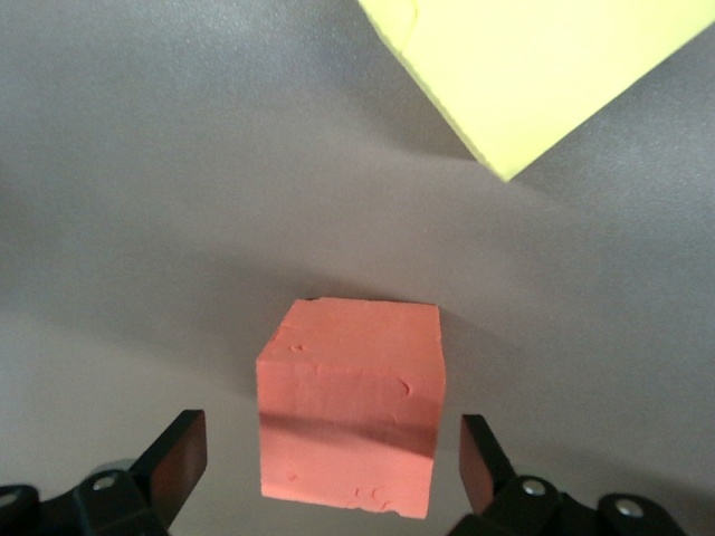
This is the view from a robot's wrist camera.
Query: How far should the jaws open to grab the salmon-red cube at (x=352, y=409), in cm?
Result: 6.1
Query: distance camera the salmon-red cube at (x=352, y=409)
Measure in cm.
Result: 14.1
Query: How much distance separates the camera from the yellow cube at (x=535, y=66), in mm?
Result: 102
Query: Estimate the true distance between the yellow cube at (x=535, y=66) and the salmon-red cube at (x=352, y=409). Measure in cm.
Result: 11.1
